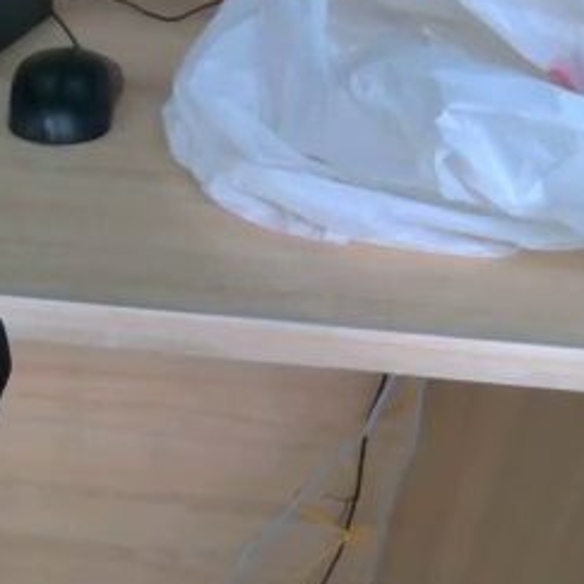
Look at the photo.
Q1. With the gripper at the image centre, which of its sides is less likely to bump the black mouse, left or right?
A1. Right.

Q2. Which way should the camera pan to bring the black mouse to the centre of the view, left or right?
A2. Left.

